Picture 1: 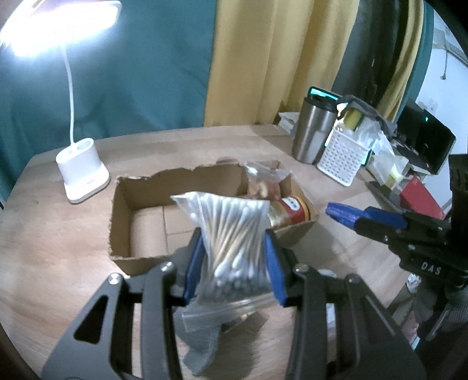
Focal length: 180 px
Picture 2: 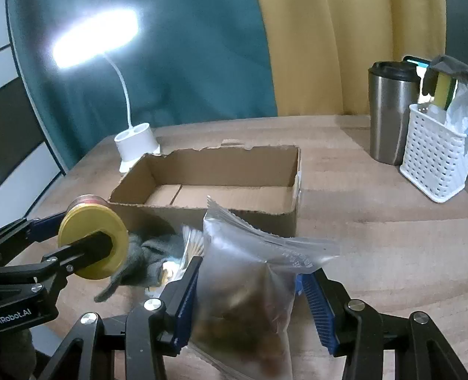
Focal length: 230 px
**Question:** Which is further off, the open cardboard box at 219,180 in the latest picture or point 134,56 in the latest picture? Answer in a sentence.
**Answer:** That's point 134,56 in the latest picture.

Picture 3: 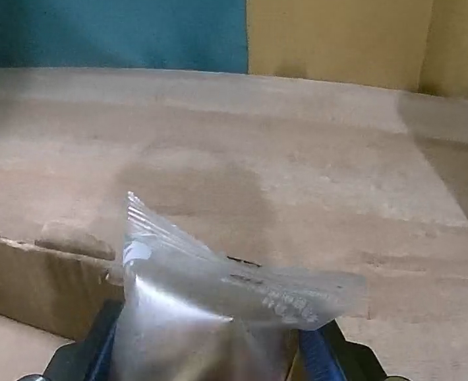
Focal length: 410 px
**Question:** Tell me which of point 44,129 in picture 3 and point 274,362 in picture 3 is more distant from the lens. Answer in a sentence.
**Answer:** That would be point 44,129 in picture 3.

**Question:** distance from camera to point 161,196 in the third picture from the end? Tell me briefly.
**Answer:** About 25.1 centimetres from the camera.

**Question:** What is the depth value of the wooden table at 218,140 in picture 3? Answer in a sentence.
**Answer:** The wooden table at 218,140 in picture 3 sits about 31.1 centimetres away.

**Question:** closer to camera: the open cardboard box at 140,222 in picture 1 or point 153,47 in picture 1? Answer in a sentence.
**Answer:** The open cardboard box at 140,222 in picture 1 is closer.

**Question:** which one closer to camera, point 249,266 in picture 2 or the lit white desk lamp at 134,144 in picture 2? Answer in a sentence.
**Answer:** Point 249,266 in picture 2 is nearer the lens.

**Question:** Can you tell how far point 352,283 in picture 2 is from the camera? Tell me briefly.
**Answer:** Somewhere near 19.4 centimetres.

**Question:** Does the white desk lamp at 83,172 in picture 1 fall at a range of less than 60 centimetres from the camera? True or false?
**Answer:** True

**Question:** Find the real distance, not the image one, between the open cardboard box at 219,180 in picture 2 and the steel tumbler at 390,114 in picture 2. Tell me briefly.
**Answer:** Approximately 29.1 centimetres.

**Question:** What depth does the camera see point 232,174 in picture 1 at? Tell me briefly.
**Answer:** Looks like 27.0 centimetres.

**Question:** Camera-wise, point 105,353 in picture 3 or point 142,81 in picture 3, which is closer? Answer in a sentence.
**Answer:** The closer one is point 105,353 in picture 3.

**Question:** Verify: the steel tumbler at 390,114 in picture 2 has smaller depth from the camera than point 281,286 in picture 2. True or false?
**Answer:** False

